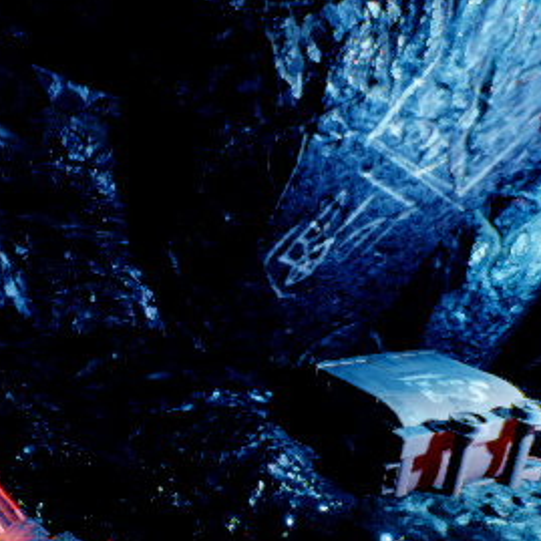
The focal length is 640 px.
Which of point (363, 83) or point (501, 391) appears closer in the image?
point (363, 83)

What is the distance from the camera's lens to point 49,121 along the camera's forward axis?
4666 mm

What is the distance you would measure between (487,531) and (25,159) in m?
4.10

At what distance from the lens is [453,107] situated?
5202mm

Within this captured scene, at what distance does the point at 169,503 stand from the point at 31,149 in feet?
9.02

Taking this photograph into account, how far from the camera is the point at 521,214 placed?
6012 mm

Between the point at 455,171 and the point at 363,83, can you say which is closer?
the point at 363,83

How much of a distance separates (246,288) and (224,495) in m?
1.91

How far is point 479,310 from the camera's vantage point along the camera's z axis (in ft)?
20.4

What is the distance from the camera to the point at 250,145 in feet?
16.0

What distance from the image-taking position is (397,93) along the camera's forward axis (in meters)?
4.89

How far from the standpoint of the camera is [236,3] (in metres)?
4.11

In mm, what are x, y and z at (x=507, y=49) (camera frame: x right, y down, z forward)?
(1472, -1387, 5045)

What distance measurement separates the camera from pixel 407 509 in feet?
15.1

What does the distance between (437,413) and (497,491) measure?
0.78m

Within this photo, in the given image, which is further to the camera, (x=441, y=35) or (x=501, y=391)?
(x=501, y=391)

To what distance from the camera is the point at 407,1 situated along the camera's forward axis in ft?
14.8

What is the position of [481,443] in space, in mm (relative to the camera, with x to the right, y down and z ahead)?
(1554, 1355, 5206)

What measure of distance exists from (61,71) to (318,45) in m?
1.72

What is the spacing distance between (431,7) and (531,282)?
2686 mm

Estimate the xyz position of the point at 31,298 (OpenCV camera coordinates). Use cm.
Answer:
(-188, 21, 482)
